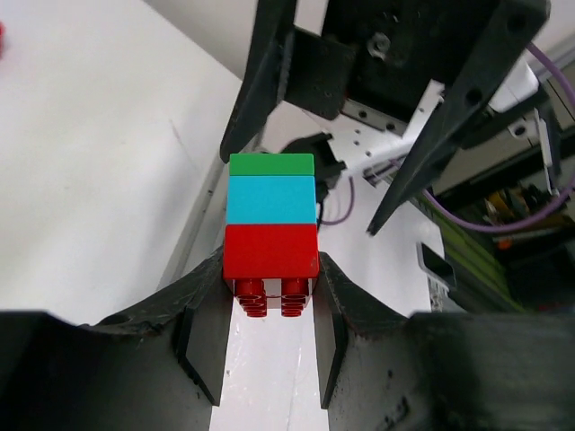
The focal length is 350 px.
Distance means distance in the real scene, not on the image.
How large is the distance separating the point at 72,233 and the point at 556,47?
78.3 cm

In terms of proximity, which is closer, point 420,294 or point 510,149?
point 420,294

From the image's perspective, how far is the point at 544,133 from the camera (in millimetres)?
606

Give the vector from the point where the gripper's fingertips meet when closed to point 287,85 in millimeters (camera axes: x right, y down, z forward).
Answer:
(6, -105, 84)

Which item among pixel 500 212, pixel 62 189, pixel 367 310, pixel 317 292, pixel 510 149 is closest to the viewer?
pixel 367 310

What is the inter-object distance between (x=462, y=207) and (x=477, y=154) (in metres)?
0.584

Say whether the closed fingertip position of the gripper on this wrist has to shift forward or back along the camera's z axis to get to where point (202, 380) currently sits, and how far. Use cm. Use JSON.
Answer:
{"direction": "back", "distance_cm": 6.1}

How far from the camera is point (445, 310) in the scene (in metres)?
0.794

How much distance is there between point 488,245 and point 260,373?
4.510 metres

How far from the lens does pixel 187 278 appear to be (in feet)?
0.349

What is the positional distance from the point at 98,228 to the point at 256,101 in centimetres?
28.2

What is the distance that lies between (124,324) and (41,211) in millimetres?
366

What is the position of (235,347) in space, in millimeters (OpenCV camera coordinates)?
(-63, 156, 429)

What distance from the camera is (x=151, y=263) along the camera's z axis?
41.2cm

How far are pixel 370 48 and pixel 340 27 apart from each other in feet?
0.071

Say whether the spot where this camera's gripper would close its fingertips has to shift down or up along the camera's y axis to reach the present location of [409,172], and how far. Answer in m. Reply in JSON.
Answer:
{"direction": "up", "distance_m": 0.039}

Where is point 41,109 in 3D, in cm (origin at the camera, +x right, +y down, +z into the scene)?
(-28.6, -12.7, 40.6)

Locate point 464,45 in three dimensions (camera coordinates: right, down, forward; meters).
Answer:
(0.091, -0.089, 0.179)

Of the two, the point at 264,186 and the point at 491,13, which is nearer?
the point at 264,186

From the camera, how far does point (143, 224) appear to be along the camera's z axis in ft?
1.401

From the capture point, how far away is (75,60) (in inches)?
18.30

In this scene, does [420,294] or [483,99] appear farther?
[420,294]

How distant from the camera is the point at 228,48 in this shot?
69.3 centimetres

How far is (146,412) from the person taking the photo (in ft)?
0.202

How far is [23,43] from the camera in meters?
0.427

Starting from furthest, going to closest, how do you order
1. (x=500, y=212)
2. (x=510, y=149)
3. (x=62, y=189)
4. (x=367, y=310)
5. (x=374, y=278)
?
(x=500, y=212), (x=510, y=149), (x=374, y=278), (x=62, y=189), (x=367, y=310)

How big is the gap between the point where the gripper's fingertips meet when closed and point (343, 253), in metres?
0.528
